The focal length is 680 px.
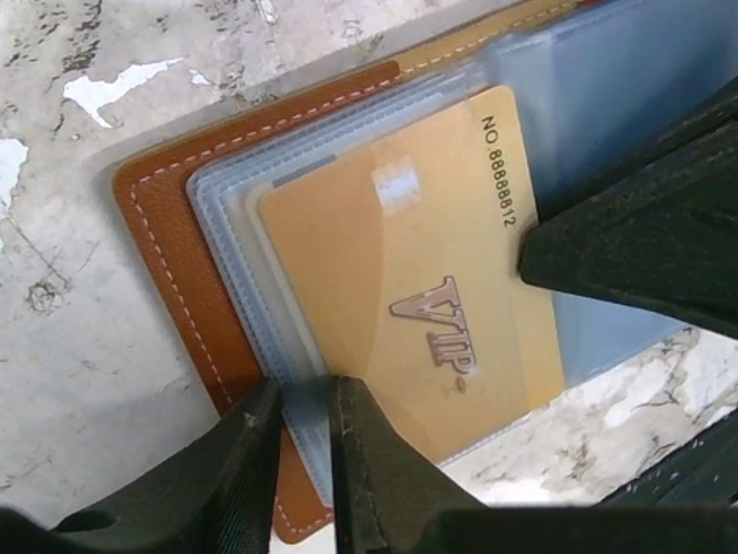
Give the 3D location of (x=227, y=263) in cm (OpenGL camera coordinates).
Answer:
(-2.8, 0.3, -13.4)

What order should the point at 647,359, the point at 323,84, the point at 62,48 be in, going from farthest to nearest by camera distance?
the point at 647,359 > the point at 323,84 > the point at 62,48

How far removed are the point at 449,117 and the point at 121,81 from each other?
0.063 m

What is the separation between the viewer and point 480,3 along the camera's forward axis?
146 millimetres

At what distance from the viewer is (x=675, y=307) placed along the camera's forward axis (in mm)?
139

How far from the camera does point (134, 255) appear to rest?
130mm

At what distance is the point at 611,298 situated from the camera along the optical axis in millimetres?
145

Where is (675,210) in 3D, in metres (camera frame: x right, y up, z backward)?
(0.057, 0.012, -0.131)

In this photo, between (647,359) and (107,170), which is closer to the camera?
(107,170)

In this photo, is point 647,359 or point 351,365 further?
point 647,359

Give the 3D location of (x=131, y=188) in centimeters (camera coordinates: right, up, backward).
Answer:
(-4.3, 1.6, -12.3)

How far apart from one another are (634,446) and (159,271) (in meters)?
0.168

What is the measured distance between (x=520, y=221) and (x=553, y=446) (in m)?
0.085

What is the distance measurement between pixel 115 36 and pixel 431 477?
0.294 feet

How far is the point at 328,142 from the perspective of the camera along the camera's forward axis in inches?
5.24

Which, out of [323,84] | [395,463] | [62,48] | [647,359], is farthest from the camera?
[647,359]

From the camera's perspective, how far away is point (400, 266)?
146mm

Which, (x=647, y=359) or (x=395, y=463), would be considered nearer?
(x=395, y=463)

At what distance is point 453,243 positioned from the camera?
148 mm

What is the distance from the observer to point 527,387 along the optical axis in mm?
171

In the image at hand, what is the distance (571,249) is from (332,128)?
0.179 feet

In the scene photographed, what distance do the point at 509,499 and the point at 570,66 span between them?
125mm

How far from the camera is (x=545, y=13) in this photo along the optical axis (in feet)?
0.488
